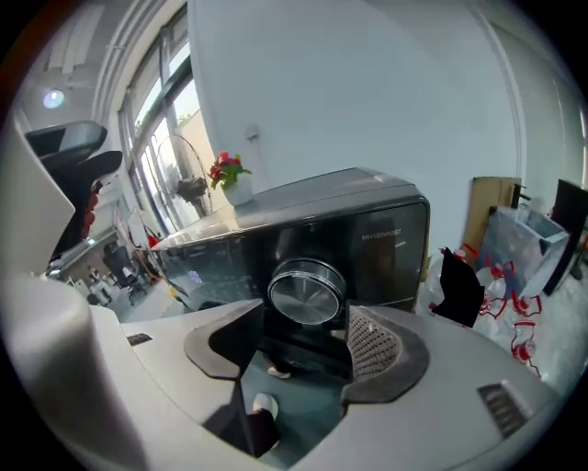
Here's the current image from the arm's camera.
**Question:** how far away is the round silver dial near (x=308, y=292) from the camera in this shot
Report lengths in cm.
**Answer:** ~10.0 centimeters

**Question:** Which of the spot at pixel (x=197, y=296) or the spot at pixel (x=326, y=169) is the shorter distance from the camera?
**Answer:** The spot at pixel (x=197, y=296)

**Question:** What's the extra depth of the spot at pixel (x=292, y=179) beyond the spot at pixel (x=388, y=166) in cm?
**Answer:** ~19.6 centimeters

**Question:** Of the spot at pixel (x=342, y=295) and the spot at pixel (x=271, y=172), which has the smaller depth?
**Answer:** The spot at pixel (x=342, y=295)

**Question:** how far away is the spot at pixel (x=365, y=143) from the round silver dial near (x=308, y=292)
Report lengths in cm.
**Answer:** ~82.8 centimeters

